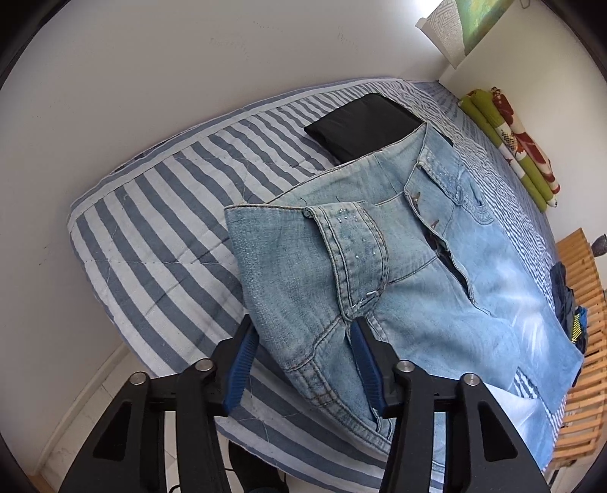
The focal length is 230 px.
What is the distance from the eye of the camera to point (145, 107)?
0.466 ft

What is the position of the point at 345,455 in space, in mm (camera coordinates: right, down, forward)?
(28, 136, 119)

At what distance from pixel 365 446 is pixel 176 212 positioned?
21.6 cm

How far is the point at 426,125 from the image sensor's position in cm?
29.1

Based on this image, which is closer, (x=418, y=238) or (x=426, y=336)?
(x=426, y=336)

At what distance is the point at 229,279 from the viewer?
14.9cm

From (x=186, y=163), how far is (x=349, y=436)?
0.25 metres

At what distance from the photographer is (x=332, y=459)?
0.376 ft

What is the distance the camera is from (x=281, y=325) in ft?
0.35

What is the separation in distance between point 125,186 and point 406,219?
0.26 metres

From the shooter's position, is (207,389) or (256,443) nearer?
(207,389)

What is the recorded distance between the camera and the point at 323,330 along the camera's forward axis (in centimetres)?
12.4

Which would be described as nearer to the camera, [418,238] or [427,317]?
[427,317]

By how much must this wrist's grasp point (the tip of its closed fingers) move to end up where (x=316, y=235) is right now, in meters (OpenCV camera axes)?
(0.006, -0.048, 0.004)

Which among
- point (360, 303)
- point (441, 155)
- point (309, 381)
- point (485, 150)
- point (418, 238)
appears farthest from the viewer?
point (485, 150)

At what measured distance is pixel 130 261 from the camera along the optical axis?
0.416ft

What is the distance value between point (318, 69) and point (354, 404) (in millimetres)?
440

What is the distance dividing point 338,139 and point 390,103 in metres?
0.19

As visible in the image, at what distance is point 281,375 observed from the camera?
0.13 m

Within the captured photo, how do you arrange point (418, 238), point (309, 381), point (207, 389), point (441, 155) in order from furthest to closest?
1. point (441, 155)
2. point (418, 238)
3. point (309, 381)
4. point (207, 389)

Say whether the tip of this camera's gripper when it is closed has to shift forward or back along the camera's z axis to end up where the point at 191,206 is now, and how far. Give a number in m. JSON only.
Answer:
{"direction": "forward", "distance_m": 0.030}

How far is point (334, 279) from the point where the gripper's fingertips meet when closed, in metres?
0.03

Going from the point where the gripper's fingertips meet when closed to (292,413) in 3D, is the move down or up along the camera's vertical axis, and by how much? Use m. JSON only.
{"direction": "down", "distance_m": 0.061}

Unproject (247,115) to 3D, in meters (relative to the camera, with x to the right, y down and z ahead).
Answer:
(-0.067, -0.164, 0.228)

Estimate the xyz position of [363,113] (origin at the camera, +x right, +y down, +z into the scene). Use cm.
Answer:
(8.3, -20.9, 28.5)

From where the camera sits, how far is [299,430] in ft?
0.39

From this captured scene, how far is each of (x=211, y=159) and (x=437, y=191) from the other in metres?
0.26
